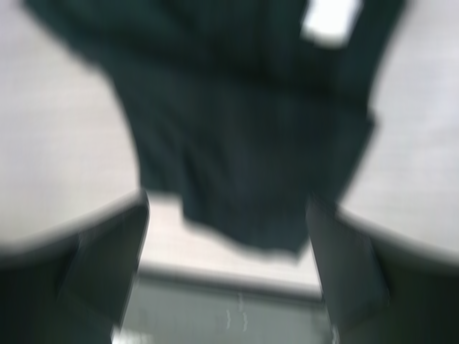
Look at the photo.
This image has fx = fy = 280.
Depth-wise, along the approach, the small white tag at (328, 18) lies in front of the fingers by 9.9 centimeters.
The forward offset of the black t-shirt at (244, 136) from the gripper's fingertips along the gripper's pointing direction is 7.5 centimeters.
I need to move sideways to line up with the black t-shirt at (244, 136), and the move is 1.3 centimeters to the right.
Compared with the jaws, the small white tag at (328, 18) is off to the right.
